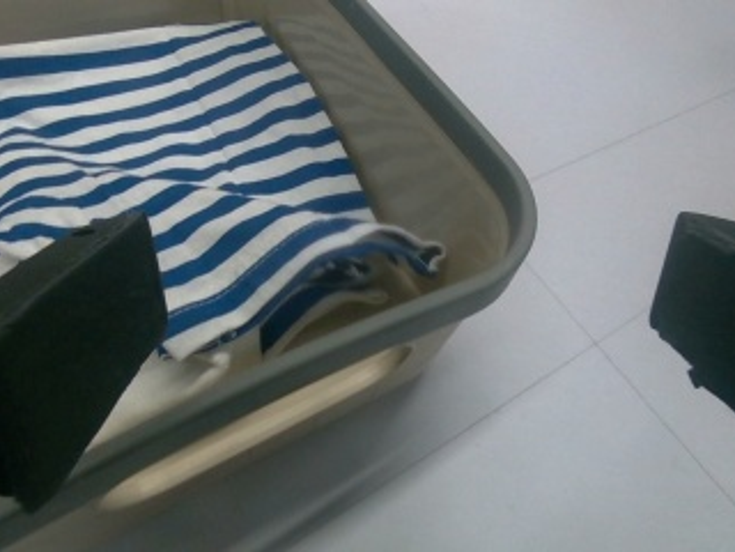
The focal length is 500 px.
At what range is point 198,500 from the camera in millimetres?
175

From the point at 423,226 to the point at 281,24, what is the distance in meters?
0.14

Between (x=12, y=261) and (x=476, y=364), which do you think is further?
(x=476, y=364)

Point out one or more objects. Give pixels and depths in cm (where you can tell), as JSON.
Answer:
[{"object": "table", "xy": [632, 116], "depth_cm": 32.4}, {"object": "basket", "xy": [483, 205], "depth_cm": 16.7}, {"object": "striped cloth", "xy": [164, 173]}]

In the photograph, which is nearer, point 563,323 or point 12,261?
point 12,261

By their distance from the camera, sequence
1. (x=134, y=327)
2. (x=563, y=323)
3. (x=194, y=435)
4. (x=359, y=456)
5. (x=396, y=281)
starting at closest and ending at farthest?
(x=134, y=327), (x=194, y=435), (x=359, y=456), (x=396, y=281), (x=563, y=323)

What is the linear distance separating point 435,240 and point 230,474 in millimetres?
117

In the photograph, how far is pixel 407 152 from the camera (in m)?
0.20

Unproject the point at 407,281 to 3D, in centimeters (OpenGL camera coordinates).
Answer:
(1.7, -0.2, -21.3)

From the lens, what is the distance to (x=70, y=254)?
0.07m

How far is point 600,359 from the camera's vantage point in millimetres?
225

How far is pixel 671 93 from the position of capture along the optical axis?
343 mm

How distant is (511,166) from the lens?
155 mm

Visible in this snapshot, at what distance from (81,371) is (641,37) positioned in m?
0.44

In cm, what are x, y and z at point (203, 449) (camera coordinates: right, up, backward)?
(-4.5, -4.8, -13.7)

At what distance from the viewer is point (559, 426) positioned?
20.5 cm

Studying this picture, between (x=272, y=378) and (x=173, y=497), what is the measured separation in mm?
90

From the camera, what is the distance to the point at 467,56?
1.109 ft
